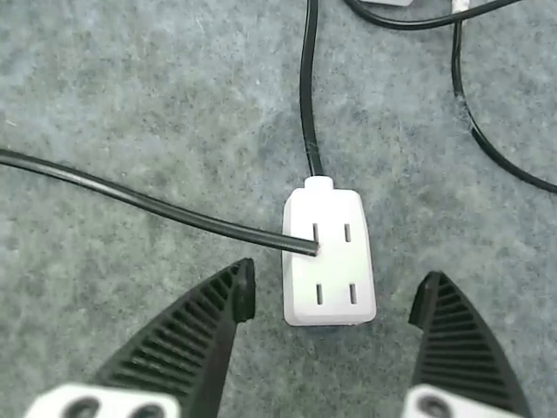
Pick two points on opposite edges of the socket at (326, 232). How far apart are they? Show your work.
Actual size: about 5.6 cm
Endpoints: (325, 176), (330, 324)
Apparent size = sqrt((330 - 325)^2 + (324 - 176)^2) = 148 px
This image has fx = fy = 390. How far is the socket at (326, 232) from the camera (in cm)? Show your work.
Depth = focal length * actual size / apparent size = 390 * 5.6 / 148 = 14.8 cm
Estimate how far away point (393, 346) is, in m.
0.156
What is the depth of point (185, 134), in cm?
15.9
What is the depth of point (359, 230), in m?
0.144
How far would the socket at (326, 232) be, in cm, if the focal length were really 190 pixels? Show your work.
Depth = focal length * actual size / apparent size = 190 * 5.6 / 148 = 7.2 cm
